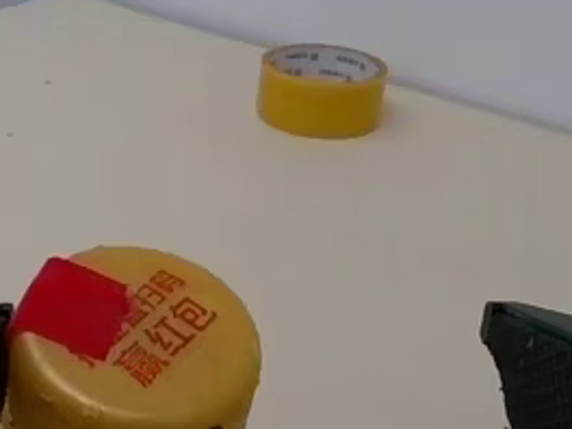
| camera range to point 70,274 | 10 cm |
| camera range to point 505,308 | 10 cm |
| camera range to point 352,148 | 56 cm |
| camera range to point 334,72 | 57 cm |
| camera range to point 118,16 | 74 cm |
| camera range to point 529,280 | 44 cm |
